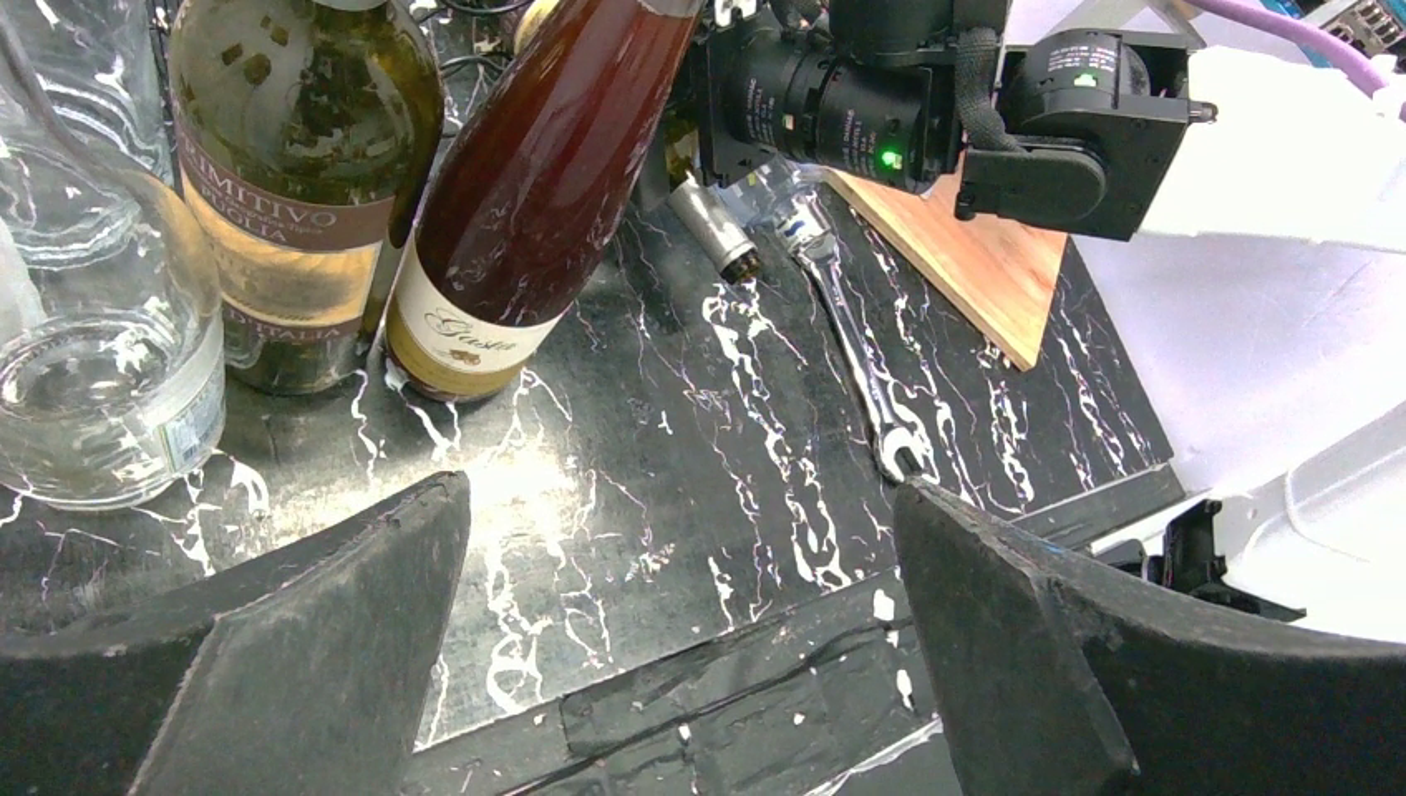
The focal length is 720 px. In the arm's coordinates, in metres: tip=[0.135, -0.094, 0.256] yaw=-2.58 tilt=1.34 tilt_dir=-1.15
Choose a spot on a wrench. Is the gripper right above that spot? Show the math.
Wrench: at (808, 236)
Where the gripper would land: (429, 624)
Error right in the image ≈ 0.199 m
Error up in the image ≈ 0.260 m
Image right, in the arm's axes = (cos(yaw), sin(yaw)) = (cos(-2.58), sin(-2.58)) = (-0.846, -0.533)
Image up, in the arm's axes = (-sin(yaw), cos(yaw)) = (0.533, -0.846)
Move = error right × image right + error up × image up = 0.199 × (-0.846, -0.533) + 0.260 × (0.533, -0.846) = (-0.030, -0.326) m
Goal = tip + move = (0.135, -0.094) + (-0.030, -0.326) = (0.105, -0.420) m
Distance to move = √((-0.030)² + (-0.326)²) = 0.327 m
Lined up (within 0.02 m)? 0.327 ≥ 0.02, so no
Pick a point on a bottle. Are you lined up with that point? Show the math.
Bottle: at (305, 75)
Where the gripper would land: (429, 624)
Error right in the image ≈ -0.090 m
Error up in the image ≈ 0.111 m
Image right, in the arm's axes = (cos(yaw), sin(yaw)) = (cos(-2.58), sin(-2.58)) = (-0.846, -0.533)
Image up, in the arm's axes = (-sin(yaw), cos(yaw)) = (0.533, -0.846)
Move = error right × image right + error up × image up = -0.090 × (-0.846, -0.533) + 0.111 × (0.533, -0.846) = (0.135, -0.046) m
Goal = tip + move = (0.135, -0.094) + (0.135, -0.046) = (0.270, -0.140) m
Distance to move = √(0.135² + (-0.046)²) = 0.143 m
Lined up (within 0.02 m)? 0.143 ≥ 0.02, so no
